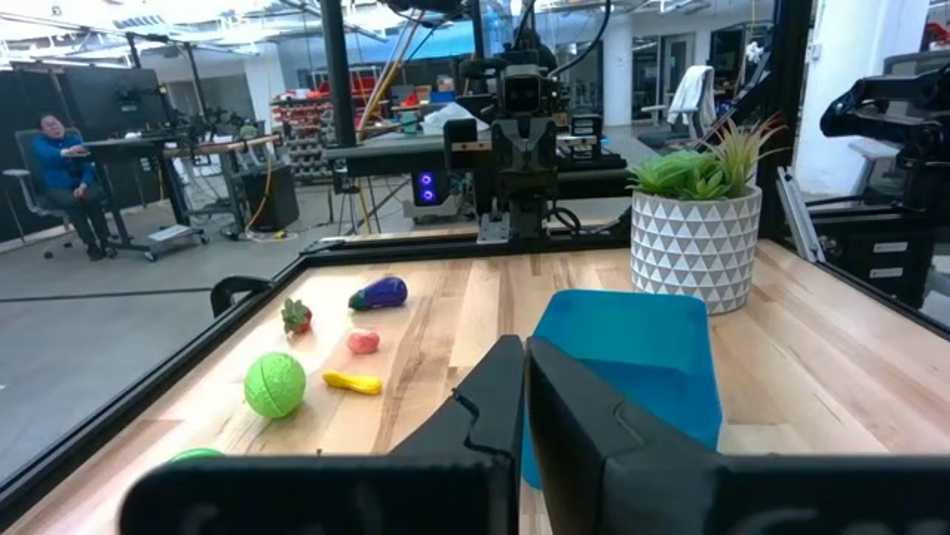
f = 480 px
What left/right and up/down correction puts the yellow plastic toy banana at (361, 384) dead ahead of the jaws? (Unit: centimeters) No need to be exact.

left: 12cm; down: 20cm

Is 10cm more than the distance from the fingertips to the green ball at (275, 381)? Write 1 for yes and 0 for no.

0

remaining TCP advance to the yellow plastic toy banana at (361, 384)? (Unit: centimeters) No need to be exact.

~29cm

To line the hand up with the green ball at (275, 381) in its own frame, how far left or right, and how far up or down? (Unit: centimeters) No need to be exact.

left: 18cm; down: 16cm

